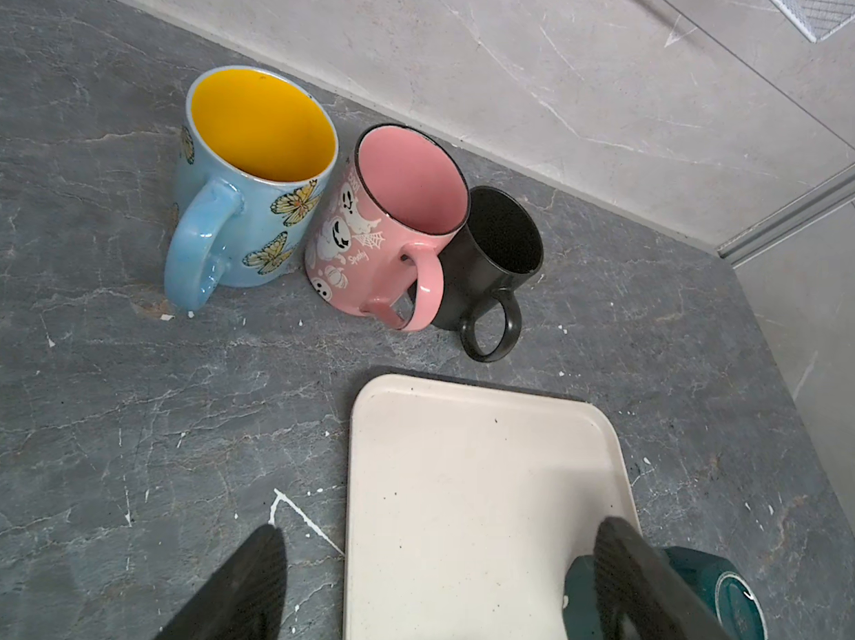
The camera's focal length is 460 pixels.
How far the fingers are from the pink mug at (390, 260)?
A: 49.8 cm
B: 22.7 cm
B
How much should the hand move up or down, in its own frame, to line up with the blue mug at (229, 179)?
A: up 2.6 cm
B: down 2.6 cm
A
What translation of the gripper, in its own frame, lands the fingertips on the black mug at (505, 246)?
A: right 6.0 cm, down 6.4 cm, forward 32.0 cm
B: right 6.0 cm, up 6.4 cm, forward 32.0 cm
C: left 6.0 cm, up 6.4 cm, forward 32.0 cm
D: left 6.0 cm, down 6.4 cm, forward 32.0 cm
A
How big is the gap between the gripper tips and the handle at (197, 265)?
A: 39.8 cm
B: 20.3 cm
B
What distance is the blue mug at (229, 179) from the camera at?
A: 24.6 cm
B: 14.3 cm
A
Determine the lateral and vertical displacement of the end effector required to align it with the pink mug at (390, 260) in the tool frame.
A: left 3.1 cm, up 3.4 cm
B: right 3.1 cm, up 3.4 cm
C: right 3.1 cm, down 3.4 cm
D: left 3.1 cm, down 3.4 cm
D
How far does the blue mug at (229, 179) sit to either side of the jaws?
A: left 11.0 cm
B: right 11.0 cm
A
